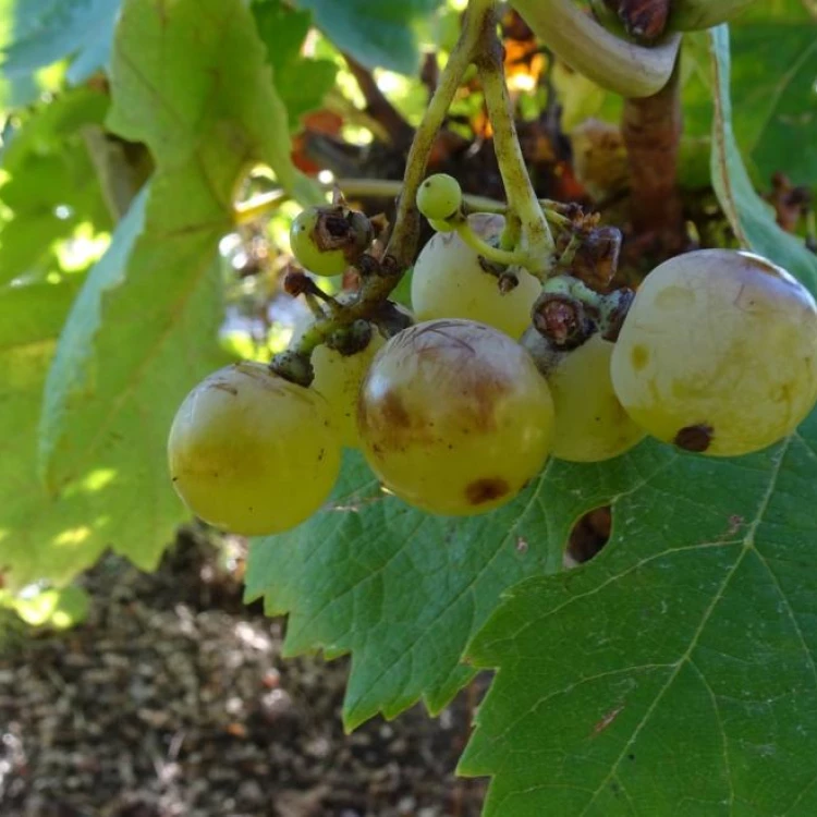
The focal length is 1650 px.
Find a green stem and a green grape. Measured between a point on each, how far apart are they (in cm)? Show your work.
Green stem: at (514, 160), depth ≈ 15.0 cm
Green grape: at (455, 416), depth ≈ 13.6 cm
Offset across the image ≈ 2.4 cm
Depth offset = 15.0 - 13.6 = 1.4 cm
Distance = √(offset across the image² + depth offset²) = √(2.4² + 1.4²) = 2.8 cm
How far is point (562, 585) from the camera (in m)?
0.179
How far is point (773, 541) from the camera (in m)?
0.177
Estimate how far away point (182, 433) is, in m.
0.149
